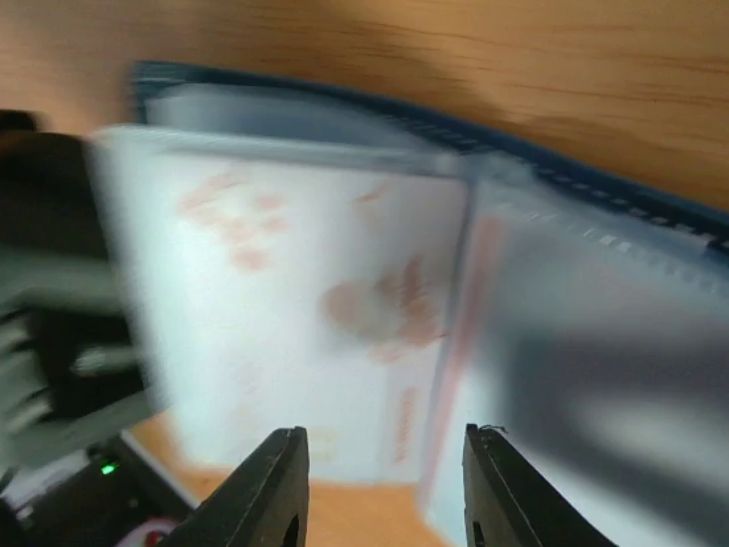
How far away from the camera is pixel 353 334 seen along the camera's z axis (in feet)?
0.374

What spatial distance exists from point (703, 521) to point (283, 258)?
9.3 centimetres

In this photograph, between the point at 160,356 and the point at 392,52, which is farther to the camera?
the point at 160,356

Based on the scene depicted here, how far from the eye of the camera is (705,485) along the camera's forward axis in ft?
0.294

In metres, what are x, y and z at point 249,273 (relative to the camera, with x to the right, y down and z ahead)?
(-0.023, 0.000, 0.106)

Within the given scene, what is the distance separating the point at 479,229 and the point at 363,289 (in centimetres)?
2.6

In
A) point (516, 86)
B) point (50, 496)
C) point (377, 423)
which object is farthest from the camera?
point (50, 496)

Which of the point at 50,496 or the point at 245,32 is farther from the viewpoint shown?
the point at 50,496

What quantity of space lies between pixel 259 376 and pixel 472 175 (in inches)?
2.62

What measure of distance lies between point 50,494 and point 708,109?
43.4 cm

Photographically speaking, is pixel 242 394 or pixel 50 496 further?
pixel 50 496

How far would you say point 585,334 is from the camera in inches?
3.70

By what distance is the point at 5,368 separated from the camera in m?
0.114

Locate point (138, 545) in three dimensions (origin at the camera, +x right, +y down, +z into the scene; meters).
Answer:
(-0.161, 0.193, 0.374)

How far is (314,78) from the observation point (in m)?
0.114

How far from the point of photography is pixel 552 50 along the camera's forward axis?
0.077m

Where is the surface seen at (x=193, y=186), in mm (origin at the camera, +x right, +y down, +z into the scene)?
(-31, -16, 95)

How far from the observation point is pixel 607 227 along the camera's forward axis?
3.26 inches

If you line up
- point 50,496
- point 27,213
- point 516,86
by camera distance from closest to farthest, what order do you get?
point 516,86 → point 27,213 → point 50,496

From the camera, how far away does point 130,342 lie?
12.8cm

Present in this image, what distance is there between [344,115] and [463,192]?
0.029 meters

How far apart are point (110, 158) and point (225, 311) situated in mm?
37

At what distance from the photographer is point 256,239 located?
101mm
